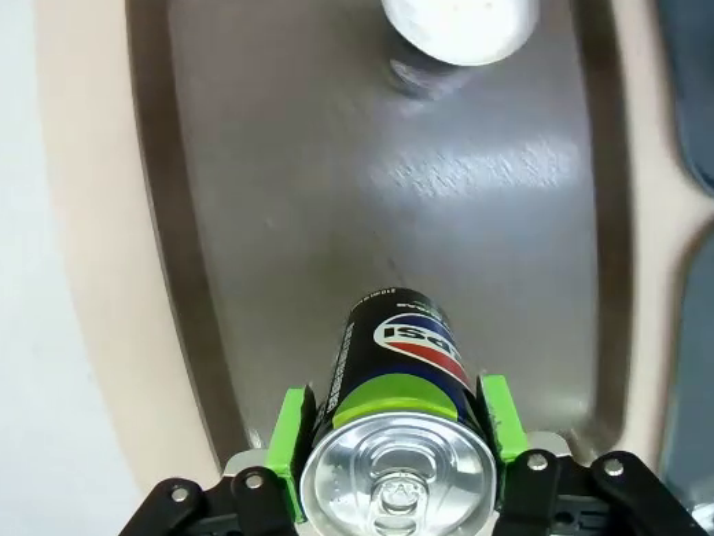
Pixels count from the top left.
true distance the Pepsi can near (x=398, y=377) to the spot at (x=282, y=47): 22 cm
camera distance the spot at (x=615, y=193) minus the Pepsi can near (x=398, y=377): 15 cm
more distant: the spot at (x=295, y=322) or the spot at (x=170, y=520): the spot at (x=295, y=322)
